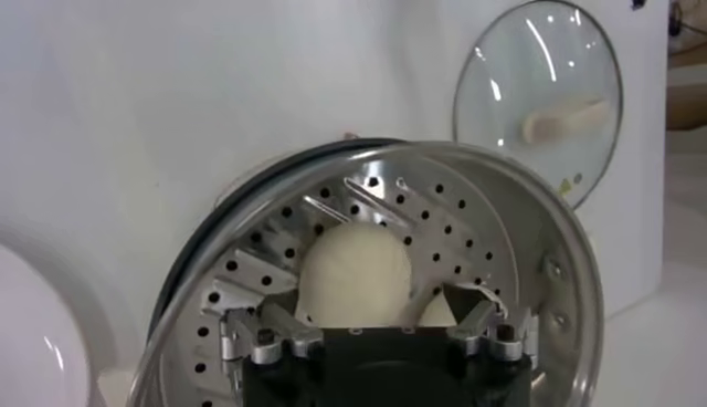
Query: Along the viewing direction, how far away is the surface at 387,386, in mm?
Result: About 127 mm.
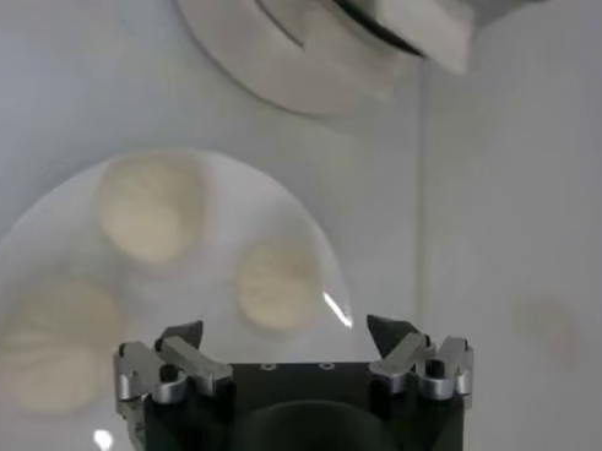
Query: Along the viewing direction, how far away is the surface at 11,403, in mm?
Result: About 241 mm.
